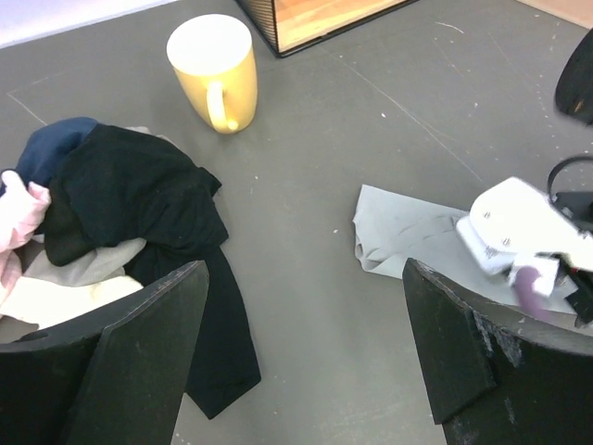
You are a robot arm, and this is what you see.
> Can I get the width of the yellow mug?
~7.7 cm
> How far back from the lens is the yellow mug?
~34.0 cm
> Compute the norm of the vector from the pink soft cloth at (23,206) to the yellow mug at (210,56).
~21.5 cm
